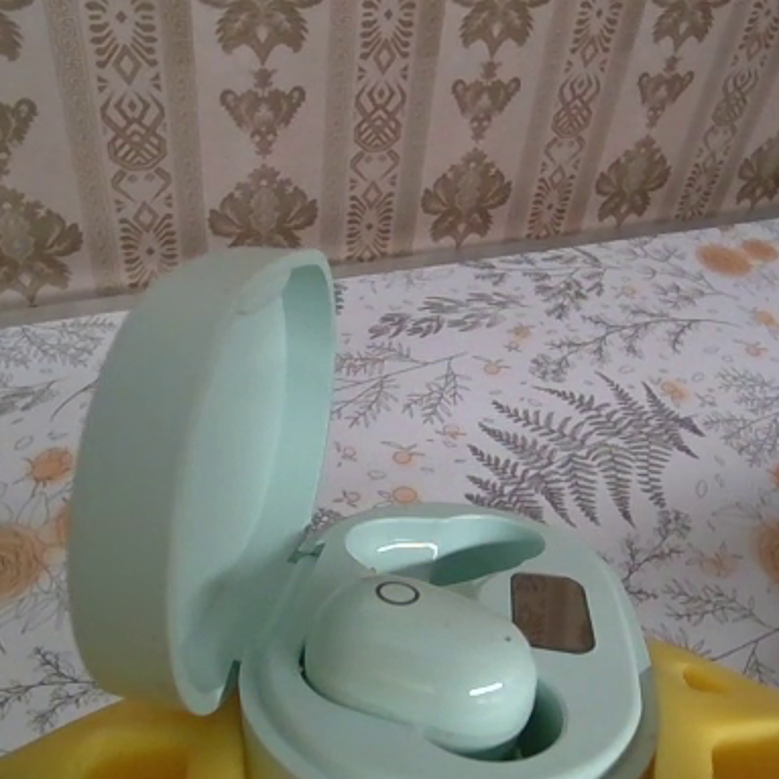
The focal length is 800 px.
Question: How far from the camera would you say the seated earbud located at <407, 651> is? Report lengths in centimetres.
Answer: Estimated at 7.3 cm.

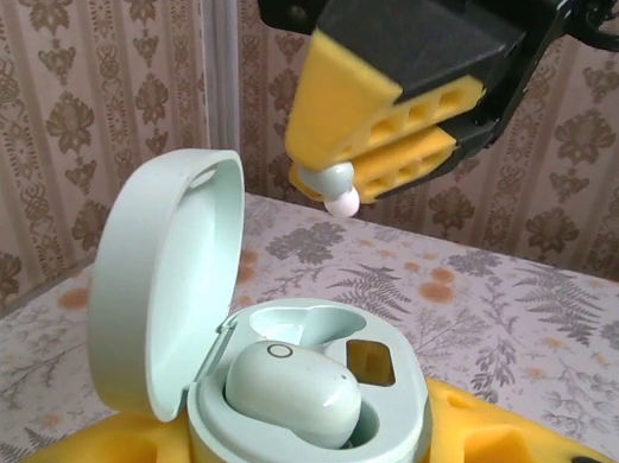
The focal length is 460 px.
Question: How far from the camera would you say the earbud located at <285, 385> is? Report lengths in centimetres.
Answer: Estimated at 6.6 cm.

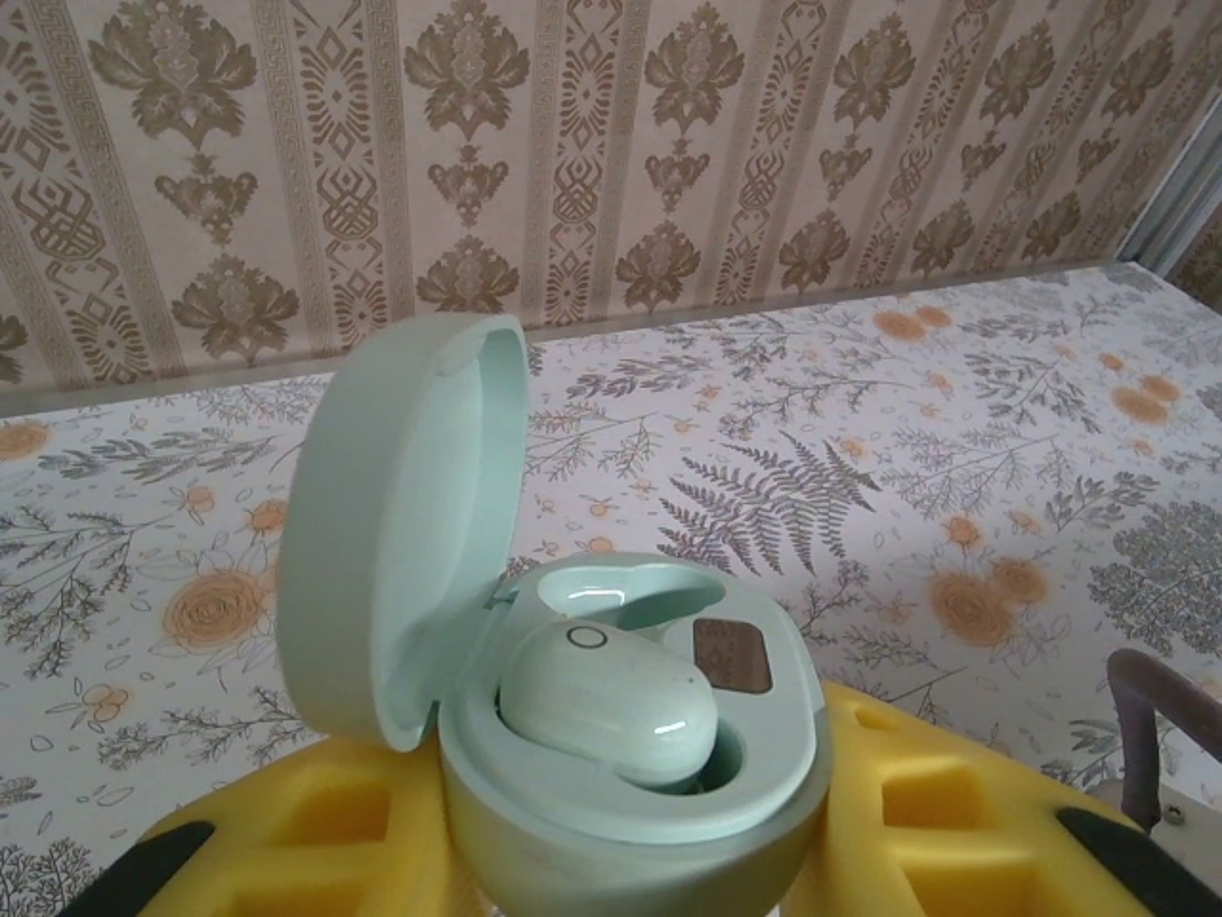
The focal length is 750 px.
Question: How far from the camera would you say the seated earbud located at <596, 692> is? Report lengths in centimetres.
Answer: Estimated at 6.7 cm.

